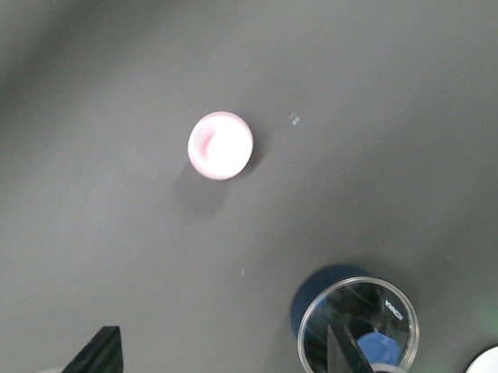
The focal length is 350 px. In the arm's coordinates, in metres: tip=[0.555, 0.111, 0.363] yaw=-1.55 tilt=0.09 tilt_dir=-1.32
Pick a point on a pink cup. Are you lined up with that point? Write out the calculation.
Pink cup: pixel (220, 145)
Where the gripper would land: (219, 240)
Gap right in the picture ≈ 0.003 m
Gap up in the picture ≈ 0.134 m
Picture right, in the arm's axes = (cos(yaw), sin(yaw)) = (cos(-1.55), sin(-1.55)) = (0.021, -1.000)
Picture up, in the arm's axes = (-sin(yaw), cos(yaw)) = (1.000, 0.021)
Move = gap right · picture right + gap up · picture up = 0.003 · (0.021, -1.000) + 0.134 · (1.000, 0.021) = (0.134, 0.000) m
Target = tip + move = (0.555, 0.111) + (0.134, 0.000) = (0.689, 0.111) m
Distance to move = √(0.134² + 0.000²) = 0.134 m
Lined up (within 0.02 m)? 0.134 ≥ 0.02, so no
